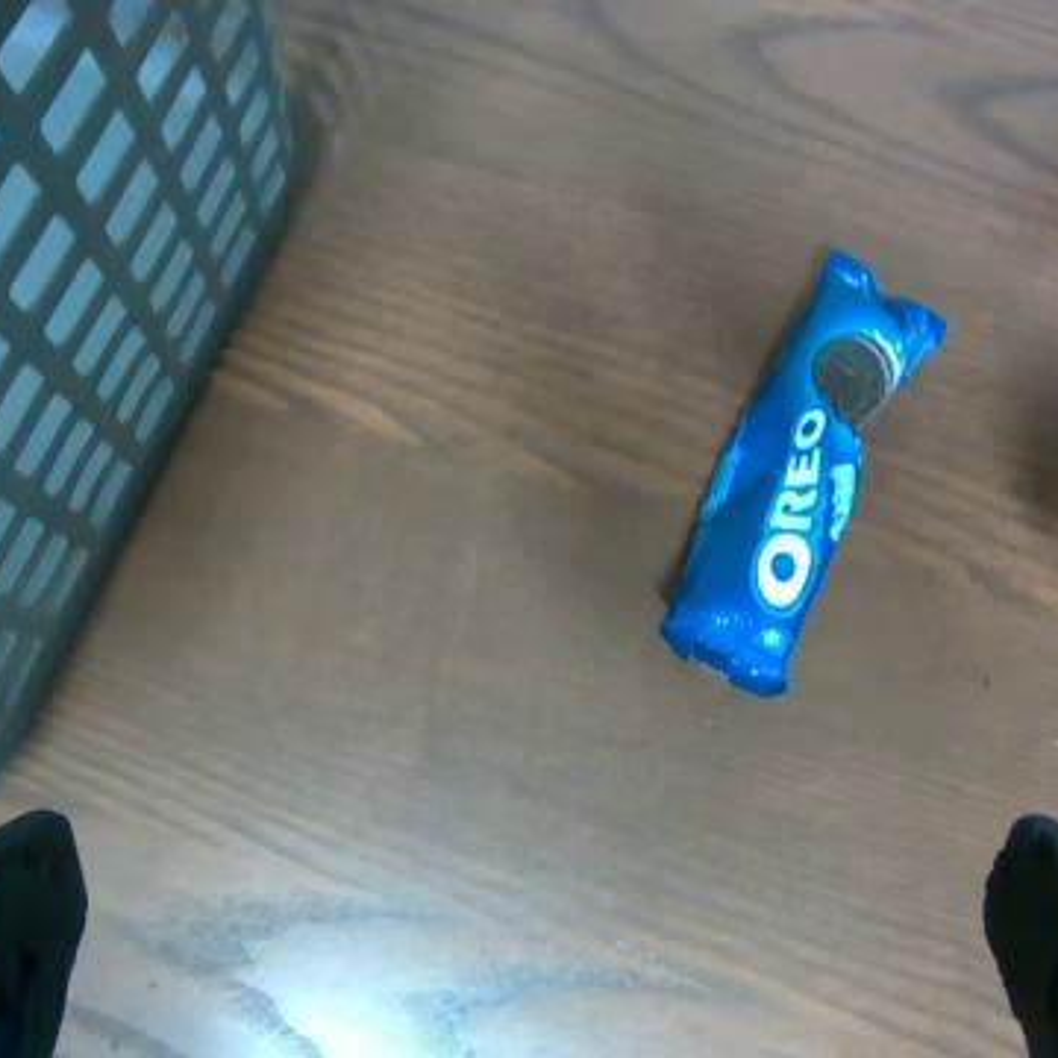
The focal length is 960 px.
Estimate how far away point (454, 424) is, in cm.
42.7
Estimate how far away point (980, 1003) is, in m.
0.363
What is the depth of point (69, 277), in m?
0.277
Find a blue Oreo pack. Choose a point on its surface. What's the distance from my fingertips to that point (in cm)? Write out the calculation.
Where the fingertips would meet: pixel (521, 869), depth ≈ 9.5 cm
Blue Oreo pack: pixel (774, 512), depth ≈ 38.4 cm
Forward = object depth - fingertip depth = 38.4 - 9.5 = 28.9 cm
Right of the fingertips ≈ 9.9 cm
Down from the fingertips ≈ -4.1 cm
Total distance = √(forward² + right² + down²) = √(28.9² + 9.9² + (-4.1)²) = 30.8 cm
